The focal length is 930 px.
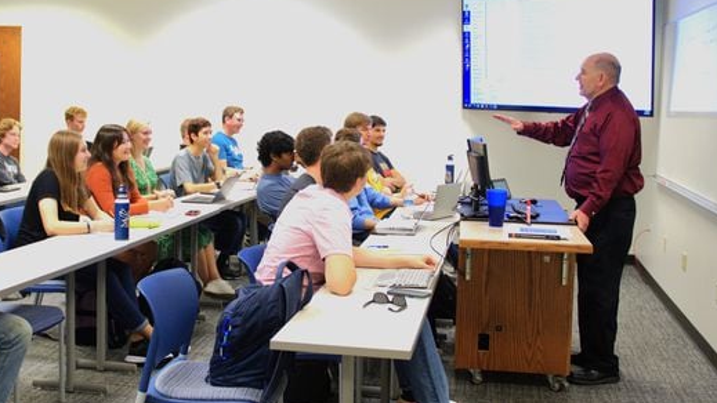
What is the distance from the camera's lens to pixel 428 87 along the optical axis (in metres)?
8.95

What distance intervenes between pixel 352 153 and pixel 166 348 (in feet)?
3.28

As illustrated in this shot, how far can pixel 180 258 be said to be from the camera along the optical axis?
5.94 metres

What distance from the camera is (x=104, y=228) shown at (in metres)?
4.68

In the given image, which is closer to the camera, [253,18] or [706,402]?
[706,402]

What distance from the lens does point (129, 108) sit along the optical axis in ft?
30.7

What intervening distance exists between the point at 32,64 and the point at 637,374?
6969mm

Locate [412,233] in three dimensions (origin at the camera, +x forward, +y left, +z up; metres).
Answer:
(4.87, -0.28, -0.17)

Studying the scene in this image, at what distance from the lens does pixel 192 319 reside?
3.35m

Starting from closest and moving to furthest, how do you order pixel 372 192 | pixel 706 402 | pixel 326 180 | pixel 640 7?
pixel 326 180 → pixel 706 402 → pixel 372 192 → pixel 640 7

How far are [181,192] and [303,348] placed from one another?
4.32 meters

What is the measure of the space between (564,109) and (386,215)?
260 cm

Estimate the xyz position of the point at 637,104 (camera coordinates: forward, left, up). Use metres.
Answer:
(7.44, -2.19, 0.76)

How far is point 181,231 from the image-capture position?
5.99 metres

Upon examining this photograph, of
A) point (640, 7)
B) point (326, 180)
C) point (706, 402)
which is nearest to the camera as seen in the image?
point (326, 180)

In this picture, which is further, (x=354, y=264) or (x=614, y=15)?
(x=614, y=15)

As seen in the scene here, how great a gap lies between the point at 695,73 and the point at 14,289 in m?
4.54

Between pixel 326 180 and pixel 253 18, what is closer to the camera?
pixel 326 180

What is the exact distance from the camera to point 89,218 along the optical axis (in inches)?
189

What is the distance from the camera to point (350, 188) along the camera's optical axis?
3.51 metres

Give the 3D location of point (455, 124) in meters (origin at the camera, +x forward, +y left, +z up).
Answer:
(8.95, -0.92, 0.73)

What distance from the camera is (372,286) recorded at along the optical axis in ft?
11.6

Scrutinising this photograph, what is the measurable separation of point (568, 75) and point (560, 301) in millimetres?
3736
